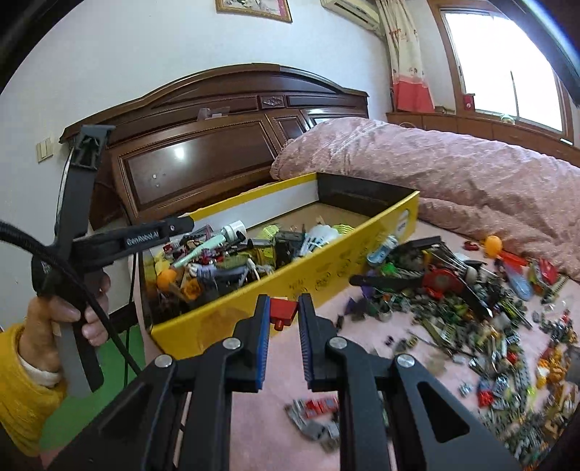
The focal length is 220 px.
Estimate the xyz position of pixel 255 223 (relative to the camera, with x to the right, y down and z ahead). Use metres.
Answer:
(-0.072, -0.048, 0.556)

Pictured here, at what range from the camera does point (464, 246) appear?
332 millimetres

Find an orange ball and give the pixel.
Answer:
(494, 245)

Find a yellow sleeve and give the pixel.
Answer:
(18, 391)

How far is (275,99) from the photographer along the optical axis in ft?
3.539

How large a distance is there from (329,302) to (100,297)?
0.894 ft

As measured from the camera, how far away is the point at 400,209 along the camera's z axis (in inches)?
13.56

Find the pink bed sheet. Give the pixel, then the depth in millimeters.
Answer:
(261, 406), 174 millimeters

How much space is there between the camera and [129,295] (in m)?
0.880

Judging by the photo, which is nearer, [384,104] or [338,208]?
[338,208]

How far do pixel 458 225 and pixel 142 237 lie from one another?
0.533 m

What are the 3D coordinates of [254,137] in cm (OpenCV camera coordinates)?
(-13.5, -49.1, 94.9)

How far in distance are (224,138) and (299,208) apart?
0.529 metres

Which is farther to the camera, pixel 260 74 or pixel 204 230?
pixel 260 74

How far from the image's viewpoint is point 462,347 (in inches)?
6.65

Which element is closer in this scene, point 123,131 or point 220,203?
point 220,203

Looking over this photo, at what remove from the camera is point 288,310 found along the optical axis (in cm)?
11.3

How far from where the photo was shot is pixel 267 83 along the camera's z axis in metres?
1.009

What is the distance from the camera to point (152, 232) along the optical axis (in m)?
0.154

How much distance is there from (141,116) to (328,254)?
3.135ft
